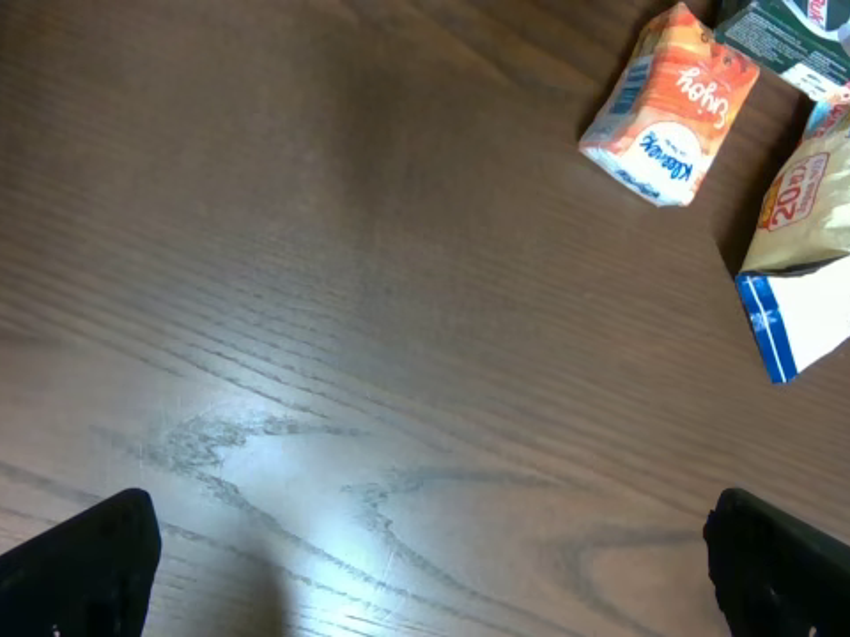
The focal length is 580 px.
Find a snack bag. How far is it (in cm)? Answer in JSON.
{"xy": [654, 138], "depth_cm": 24.7}
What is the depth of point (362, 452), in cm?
28.5
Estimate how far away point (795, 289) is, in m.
0.271
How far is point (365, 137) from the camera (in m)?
0.263
